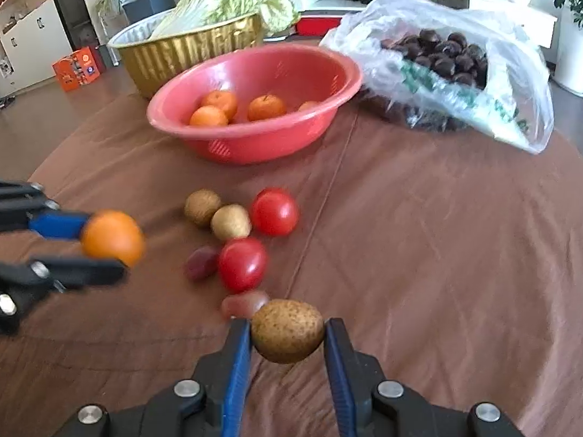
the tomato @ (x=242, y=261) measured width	2.8 centimetres.
